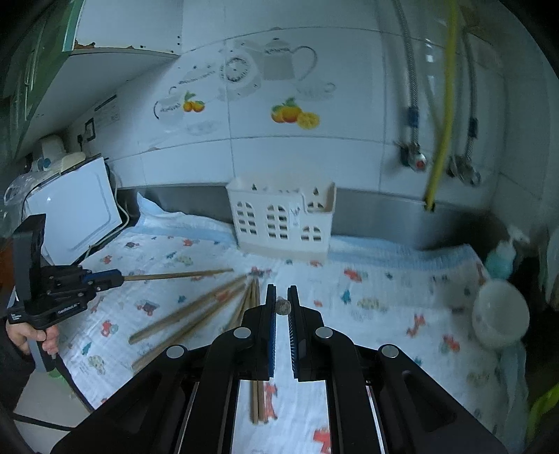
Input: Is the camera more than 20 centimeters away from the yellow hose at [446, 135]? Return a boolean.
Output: true
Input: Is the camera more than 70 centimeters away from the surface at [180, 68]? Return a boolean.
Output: false
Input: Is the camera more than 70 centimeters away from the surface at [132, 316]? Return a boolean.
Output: false
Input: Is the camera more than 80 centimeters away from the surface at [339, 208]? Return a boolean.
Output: false
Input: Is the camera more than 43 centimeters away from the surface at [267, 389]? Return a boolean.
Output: false
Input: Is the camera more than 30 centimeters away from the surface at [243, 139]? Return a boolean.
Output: true
